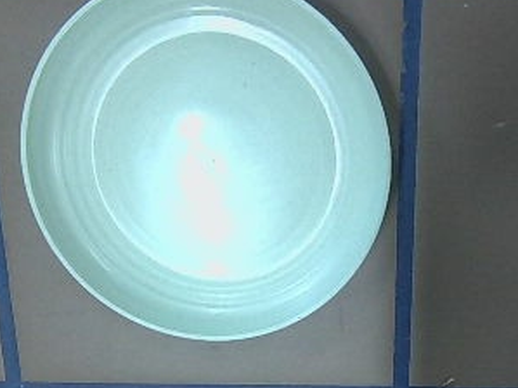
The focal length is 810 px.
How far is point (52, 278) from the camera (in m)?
0.481
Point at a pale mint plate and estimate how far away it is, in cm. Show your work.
Position in the image: (208, 155)
Edge pixels: (21, 153), (390, 153)
Span in the image = 390 - 21 = 369 px
Physical span ≈ 19.7 cm
Depth = focal length × physical span / span in the image = 810 × 19.7 / 369 = 43.2 cm
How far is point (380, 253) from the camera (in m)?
0.474
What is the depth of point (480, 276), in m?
0.478
